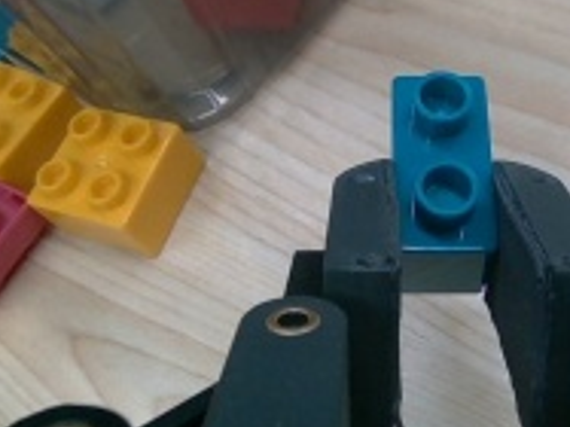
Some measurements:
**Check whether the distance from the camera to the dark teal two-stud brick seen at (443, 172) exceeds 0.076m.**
Yes.

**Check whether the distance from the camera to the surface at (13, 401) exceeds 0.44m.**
No.

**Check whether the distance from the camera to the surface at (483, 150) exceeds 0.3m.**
No.

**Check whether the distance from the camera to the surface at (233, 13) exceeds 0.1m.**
Yes.

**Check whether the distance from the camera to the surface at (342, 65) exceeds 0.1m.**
Yes.

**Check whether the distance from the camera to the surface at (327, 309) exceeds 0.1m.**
No.

